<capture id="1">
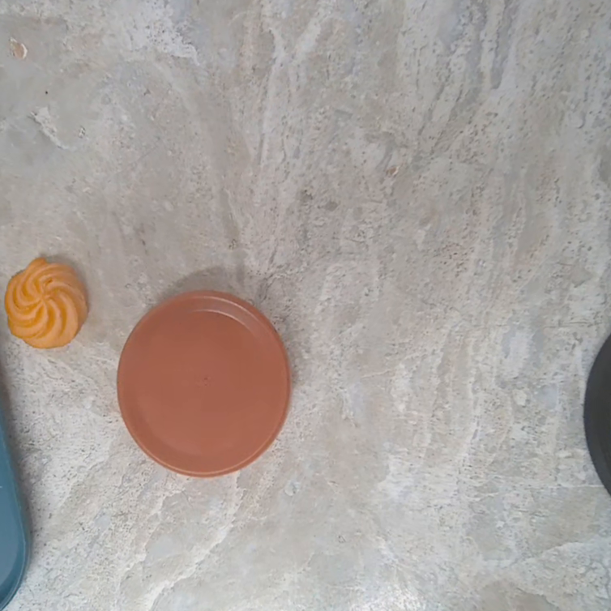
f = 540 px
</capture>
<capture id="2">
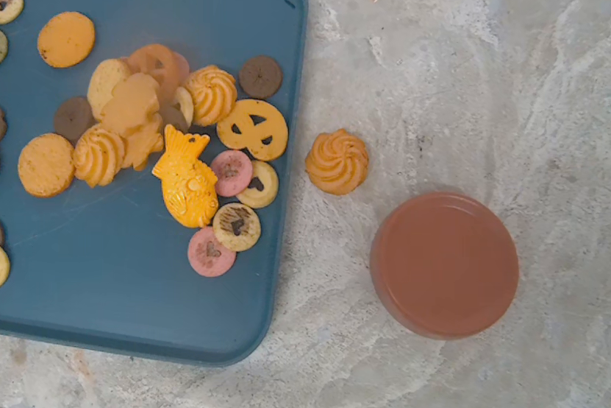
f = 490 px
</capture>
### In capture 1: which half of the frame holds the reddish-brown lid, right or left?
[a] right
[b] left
[b]

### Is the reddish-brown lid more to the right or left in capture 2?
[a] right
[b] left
[a]

